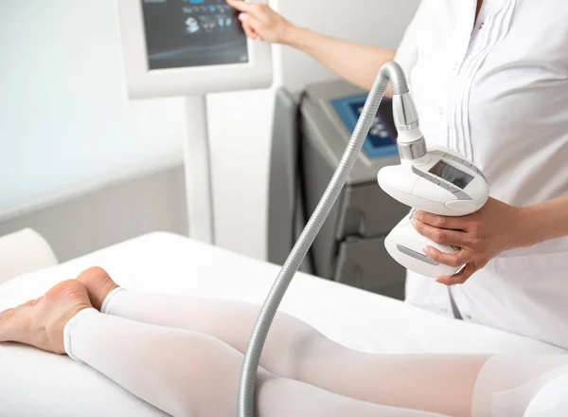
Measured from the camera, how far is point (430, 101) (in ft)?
3.86

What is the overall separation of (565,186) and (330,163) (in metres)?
0.80

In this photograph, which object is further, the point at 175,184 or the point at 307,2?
the point at 175,184

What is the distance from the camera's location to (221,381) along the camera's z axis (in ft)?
3.34

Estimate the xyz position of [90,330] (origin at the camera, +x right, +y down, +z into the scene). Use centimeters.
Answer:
(-32, 20, 116)

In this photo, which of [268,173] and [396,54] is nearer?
[396,54]

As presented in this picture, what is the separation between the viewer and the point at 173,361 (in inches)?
40.8

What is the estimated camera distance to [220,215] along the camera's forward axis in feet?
8.17

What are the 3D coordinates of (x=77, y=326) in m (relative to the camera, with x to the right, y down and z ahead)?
(-0.35, 0.20, 1.18)

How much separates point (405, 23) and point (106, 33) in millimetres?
931

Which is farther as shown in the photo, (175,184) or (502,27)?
(175,184)

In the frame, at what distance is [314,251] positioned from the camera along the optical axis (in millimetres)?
2061

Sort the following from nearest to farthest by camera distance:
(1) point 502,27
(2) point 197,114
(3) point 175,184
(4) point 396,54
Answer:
(1) point 502,27 → (4) point 396,54 → (2) point 197,114 → (3) point 175,184

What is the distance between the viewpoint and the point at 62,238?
2.26m

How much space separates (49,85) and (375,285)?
3.64 ft

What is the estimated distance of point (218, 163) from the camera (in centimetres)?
240

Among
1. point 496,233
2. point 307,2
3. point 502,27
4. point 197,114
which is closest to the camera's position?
point 496,233

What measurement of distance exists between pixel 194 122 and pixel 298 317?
0.59 meters

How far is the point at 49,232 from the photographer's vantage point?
87.5 inches

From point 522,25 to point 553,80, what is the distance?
10 centimetres

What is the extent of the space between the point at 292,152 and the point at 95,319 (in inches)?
38.8

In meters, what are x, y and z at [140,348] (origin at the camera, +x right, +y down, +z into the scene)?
(-0.22, 0.21, 1.08)

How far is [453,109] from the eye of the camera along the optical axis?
1.11 meters
